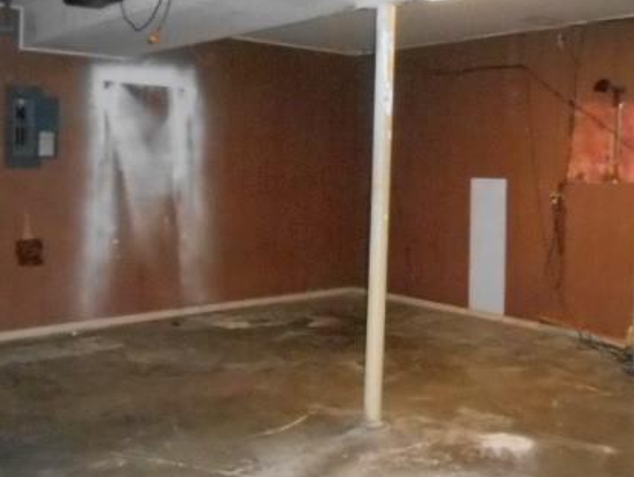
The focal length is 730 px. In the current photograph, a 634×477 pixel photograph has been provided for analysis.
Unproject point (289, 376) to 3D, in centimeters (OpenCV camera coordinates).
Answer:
(-18, 89, 481)

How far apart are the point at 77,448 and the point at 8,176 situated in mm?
2777

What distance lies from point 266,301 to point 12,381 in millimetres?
2943

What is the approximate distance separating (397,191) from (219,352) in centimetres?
294

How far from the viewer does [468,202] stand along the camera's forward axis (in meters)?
6.88

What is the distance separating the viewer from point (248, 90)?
6919 mm

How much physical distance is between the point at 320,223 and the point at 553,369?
315 cm

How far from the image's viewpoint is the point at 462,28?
6.17 meters

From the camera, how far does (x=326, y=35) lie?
658 cm

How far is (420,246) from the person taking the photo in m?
7.32

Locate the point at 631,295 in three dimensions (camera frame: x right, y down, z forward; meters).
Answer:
(2.41, 0.43, 5.68)

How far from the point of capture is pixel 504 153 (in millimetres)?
6561

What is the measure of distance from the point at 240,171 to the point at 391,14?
3426 millimetres

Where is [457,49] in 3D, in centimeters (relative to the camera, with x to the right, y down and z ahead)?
(134, -179, 687)

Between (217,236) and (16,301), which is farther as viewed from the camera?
(217,236)

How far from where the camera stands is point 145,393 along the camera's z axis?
4.43 meters

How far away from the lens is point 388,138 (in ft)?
12.8

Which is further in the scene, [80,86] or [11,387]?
[80,86]

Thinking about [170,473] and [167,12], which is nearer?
[170,473]

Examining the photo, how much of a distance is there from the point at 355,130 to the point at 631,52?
303 centimetres

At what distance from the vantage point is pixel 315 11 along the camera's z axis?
3.95 m

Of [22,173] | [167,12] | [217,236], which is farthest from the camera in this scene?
[217,236]

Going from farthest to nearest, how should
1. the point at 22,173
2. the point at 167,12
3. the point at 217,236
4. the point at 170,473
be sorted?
the point at 217,236, the point at 22,173, the point at 167,12, the point at 170,473
